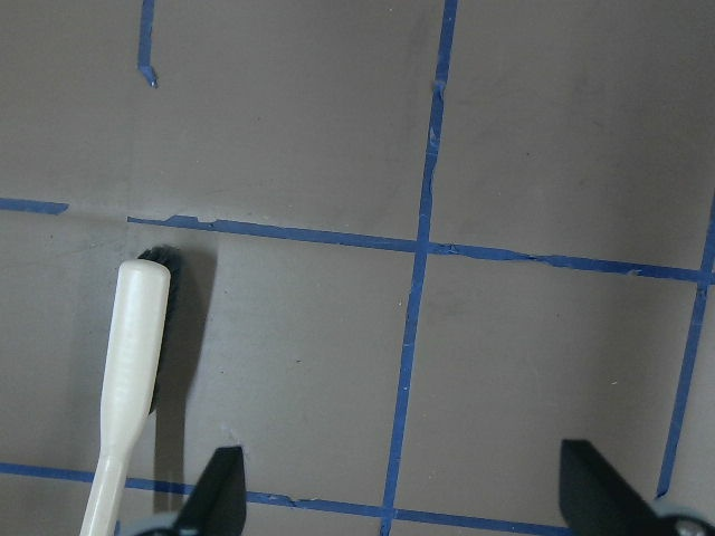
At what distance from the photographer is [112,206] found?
0.44 m

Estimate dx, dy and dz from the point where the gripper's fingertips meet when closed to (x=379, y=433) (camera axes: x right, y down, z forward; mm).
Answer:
(5, 88, 296)

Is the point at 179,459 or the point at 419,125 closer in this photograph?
the point at 419,125

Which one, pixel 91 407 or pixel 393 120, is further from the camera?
pixel 91 407

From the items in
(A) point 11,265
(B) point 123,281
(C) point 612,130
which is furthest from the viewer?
(A) point 11,265

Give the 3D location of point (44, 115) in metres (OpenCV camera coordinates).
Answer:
(-0.265, -0.128, 0.435)

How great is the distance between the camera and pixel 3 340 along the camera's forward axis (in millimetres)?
457

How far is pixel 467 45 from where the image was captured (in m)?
0.42

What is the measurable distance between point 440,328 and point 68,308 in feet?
1.06

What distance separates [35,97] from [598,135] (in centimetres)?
46.8

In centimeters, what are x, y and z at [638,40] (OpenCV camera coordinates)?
(22.3, -18.2, 41.4)

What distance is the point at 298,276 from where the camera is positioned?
1.453ft

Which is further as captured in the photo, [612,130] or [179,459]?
[179,459]

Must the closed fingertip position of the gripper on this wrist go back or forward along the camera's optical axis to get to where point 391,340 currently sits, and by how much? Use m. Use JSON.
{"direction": "forward", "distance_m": 0.287}

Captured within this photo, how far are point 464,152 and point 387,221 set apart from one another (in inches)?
3.34

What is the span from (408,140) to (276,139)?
10.9 cm

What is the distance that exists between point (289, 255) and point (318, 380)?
0.11 metres

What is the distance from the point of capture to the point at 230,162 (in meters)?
0.43

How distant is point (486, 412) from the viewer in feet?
1.48

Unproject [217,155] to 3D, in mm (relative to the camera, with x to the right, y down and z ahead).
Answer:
(-119, -94, 434)

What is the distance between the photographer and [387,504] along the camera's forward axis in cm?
46.3

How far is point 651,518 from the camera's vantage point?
108 millimetres

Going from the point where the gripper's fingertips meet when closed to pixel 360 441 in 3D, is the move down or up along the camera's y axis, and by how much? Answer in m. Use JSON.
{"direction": "down", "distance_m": 0.095}

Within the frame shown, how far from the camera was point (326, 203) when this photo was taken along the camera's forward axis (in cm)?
43.6

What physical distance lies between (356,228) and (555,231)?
0.17 meters

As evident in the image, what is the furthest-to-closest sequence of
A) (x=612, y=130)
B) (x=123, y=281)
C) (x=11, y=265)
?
(x=11, y=265) > (x=612, y=130) > (x=123, y=281)

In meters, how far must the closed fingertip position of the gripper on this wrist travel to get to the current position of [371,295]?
0.28
